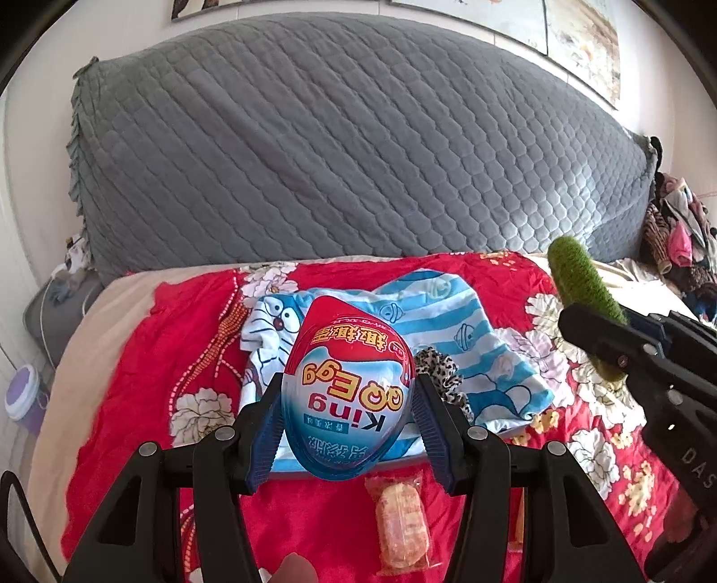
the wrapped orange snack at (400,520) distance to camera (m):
0.186
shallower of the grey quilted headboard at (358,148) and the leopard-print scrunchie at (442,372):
leopard-print scrunchie
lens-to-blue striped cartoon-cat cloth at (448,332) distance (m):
0.381
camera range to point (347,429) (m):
0.083
